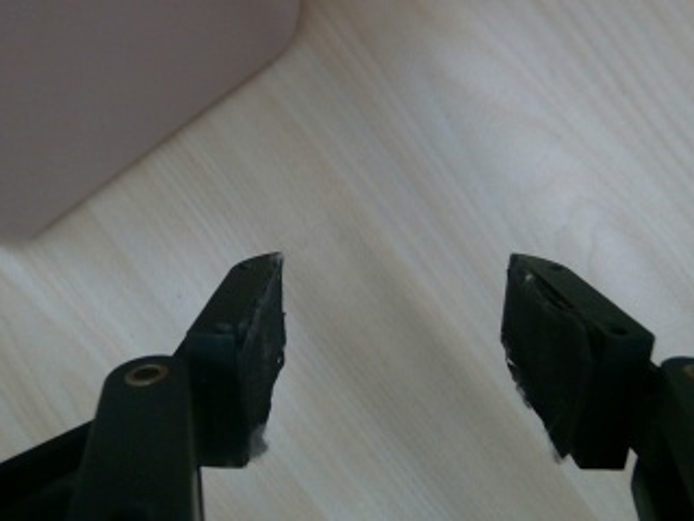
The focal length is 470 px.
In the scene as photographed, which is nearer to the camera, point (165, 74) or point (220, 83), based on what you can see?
point (165, 74)

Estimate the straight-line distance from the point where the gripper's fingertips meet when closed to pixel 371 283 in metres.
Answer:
0.065

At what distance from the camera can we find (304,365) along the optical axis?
0.176m

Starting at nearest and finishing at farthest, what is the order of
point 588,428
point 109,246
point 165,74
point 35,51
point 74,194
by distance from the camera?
1. point 588,428
2. point 35,51
3. point 165,74
4. point 74,194
5. point 109,246

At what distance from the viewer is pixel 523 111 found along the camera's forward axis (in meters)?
0.180

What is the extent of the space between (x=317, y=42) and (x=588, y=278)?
0.137 metres

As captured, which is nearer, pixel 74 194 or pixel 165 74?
pixel 165 74

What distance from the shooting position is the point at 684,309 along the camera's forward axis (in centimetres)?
17.9

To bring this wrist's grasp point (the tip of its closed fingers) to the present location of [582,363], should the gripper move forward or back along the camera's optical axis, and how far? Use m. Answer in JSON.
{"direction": "back", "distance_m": 0.040}

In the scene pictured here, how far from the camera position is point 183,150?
6.95 inches

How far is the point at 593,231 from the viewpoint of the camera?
0.179 metres

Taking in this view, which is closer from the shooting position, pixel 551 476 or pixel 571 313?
pixel 571 313

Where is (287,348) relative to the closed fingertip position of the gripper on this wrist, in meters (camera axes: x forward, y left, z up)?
(0.064, 0.032, -0.026)

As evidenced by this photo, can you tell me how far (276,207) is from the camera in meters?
0.177

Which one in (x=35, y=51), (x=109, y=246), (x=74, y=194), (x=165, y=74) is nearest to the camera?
(x=35, y=51)

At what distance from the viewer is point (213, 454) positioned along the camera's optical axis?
2.94 inches

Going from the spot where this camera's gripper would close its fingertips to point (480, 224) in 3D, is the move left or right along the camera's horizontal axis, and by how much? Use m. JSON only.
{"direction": "right", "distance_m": 0.040}

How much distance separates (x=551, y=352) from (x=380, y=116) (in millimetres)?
122

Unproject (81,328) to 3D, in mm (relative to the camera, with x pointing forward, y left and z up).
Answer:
(175, 98, -25)

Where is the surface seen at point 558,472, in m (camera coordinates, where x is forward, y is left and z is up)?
(0.177, -0.080, -0.080)

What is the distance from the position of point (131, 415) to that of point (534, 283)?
71 millimetres

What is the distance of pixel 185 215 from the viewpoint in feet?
0.578

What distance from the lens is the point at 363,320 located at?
0.580 ft

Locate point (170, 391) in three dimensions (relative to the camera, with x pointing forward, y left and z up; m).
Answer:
(0.065, 0.024, -0.018)

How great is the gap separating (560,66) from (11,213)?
19.6cm

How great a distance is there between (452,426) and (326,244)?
83 mm

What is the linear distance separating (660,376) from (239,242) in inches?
5.53
